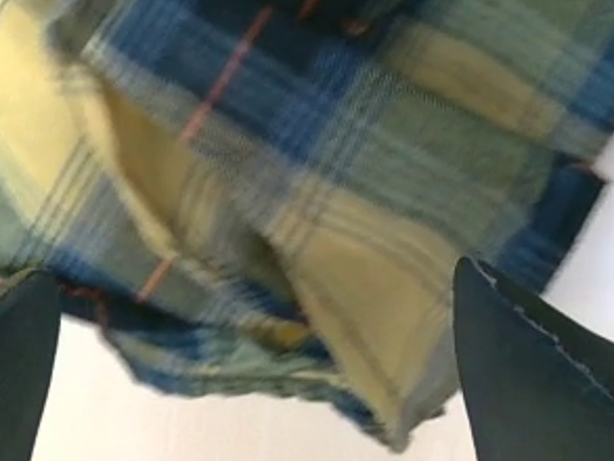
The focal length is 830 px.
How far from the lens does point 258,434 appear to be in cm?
30.8

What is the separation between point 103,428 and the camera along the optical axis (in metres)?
0.327

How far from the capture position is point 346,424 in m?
0.296

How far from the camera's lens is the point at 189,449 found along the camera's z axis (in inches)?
12.55

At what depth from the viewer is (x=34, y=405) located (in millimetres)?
135

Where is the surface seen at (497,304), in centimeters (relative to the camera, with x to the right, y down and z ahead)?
(2.7, 1.1, 12.1)

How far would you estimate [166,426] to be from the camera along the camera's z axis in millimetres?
318

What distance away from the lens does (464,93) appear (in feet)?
0.777

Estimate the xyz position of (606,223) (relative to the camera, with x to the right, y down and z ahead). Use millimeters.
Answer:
(89, -2, 248)

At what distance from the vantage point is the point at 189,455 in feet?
1.049

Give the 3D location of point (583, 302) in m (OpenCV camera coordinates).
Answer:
(0.085, 0.022, 0.258)

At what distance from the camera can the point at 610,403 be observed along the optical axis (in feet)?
0.279

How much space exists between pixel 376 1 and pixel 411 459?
6.20 inches
